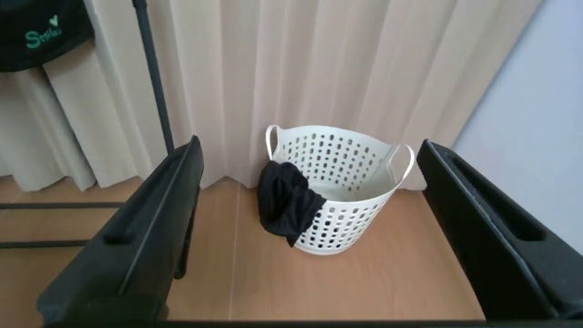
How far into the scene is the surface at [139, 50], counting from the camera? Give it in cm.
~85.6 centimetres
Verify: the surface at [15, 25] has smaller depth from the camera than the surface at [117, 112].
yes
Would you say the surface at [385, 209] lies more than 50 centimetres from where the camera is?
yes
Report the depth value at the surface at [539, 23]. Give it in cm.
~83.2 centimetres
